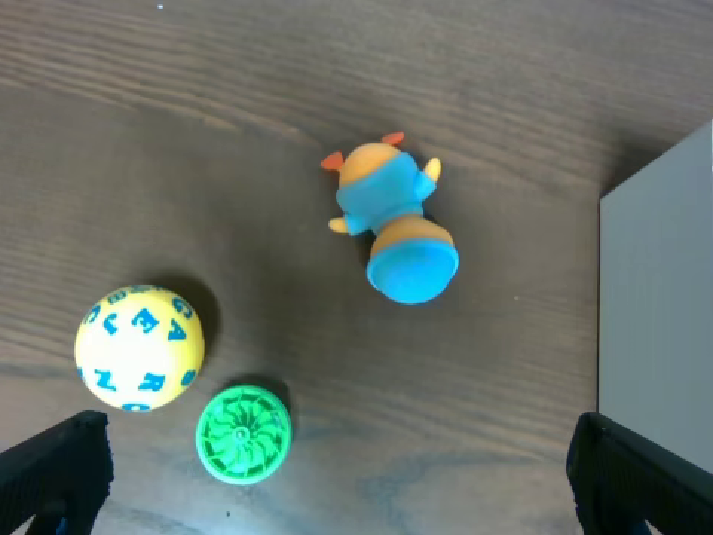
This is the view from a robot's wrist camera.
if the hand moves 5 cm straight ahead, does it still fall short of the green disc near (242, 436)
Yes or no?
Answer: Yes.
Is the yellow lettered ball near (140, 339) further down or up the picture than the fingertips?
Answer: Up.
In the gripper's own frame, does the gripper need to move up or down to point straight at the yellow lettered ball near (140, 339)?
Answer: Down.
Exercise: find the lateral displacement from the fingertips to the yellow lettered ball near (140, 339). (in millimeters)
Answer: Left by 94 mm.
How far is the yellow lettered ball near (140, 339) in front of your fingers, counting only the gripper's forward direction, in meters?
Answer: 0.125 m.
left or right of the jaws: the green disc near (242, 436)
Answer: Left.
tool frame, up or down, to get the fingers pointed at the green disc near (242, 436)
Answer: Down.
